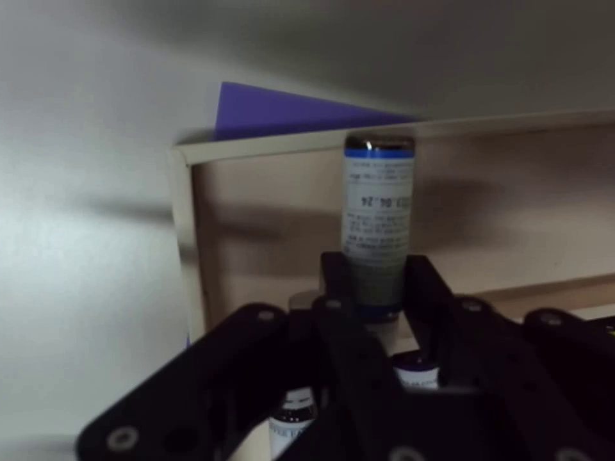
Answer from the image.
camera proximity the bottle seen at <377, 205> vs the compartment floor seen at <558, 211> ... the bottle
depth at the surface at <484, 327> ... 116 mm
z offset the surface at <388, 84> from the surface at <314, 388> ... 77 mm
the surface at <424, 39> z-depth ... 201 mm
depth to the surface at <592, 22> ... 218 mm
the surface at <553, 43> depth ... 215 mm
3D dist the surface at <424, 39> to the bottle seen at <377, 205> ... 92 mm
